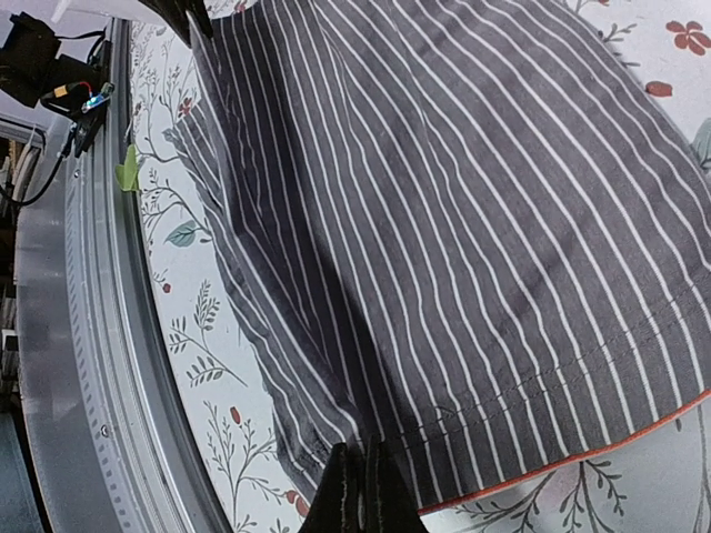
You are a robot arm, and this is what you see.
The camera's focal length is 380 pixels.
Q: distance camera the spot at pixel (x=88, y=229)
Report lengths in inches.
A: 11.4 inches
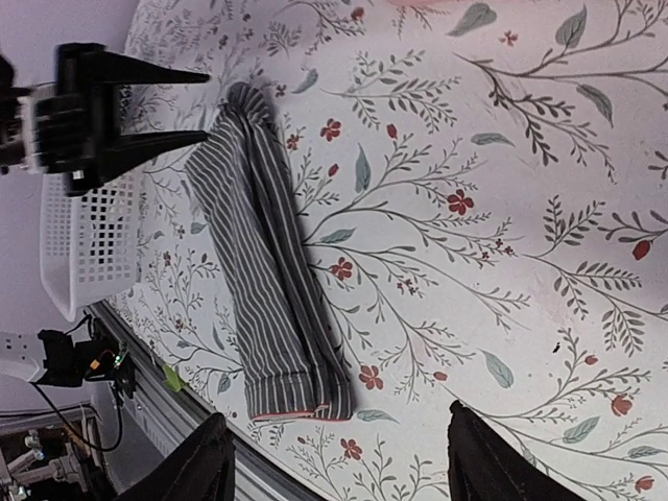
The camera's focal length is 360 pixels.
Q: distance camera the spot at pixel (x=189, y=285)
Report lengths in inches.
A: 13.8 inches
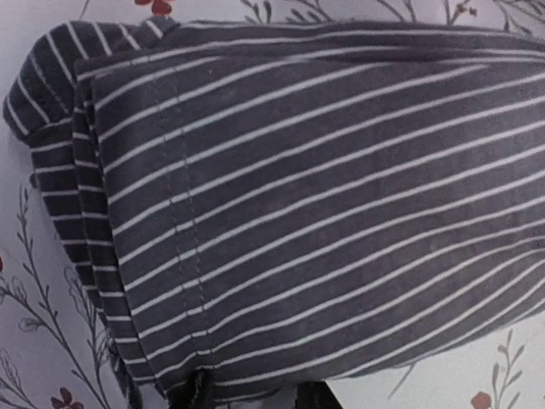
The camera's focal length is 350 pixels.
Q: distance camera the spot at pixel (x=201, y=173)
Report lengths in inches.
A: 3.5 inches
